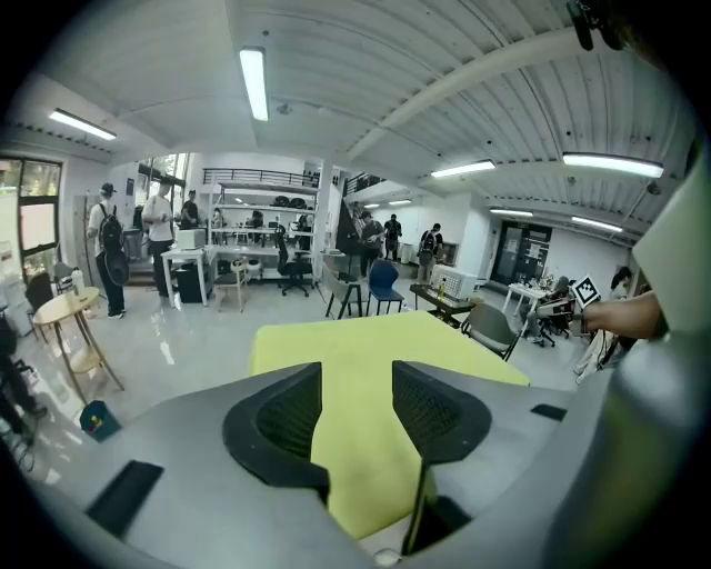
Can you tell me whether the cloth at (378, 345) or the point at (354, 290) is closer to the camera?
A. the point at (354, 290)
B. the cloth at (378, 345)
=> B
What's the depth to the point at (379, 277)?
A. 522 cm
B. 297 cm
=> B
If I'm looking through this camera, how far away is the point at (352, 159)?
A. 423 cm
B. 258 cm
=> A
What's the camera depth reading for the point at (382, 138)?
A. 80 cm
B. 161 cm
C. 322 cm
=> C
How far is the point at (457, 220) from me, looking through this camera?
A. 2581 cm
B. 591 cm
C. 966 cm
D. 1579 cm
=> B
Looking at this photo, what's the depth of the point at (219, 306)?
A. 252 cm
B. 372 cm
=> A
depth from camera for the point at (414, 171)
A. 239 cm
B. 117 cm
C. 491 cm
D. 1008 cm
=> C
